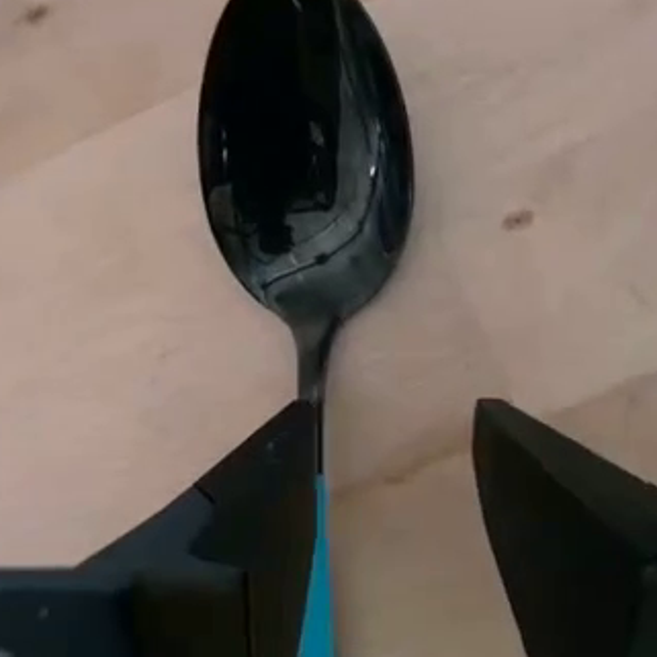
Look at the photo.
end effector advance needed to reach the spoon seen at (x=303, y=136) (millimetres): 25
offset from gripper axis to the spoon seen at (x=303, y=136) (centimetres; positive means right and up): (-1.6, 4.7)
